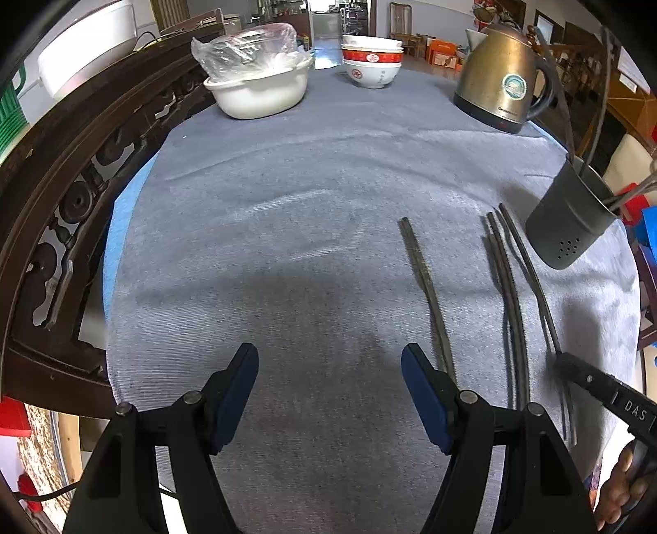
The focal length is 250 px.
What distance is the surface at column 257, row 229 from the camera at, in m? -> 0.219
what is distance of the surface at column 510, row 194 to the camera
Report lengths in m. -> 0.235
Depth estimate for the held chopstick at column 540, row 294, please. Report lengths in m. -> 0.175
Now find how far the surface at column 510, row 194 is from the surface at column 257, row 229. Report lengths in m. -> 0.292
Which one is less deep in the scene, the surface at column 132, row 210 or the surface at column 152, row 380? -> surface at column 152, row 380
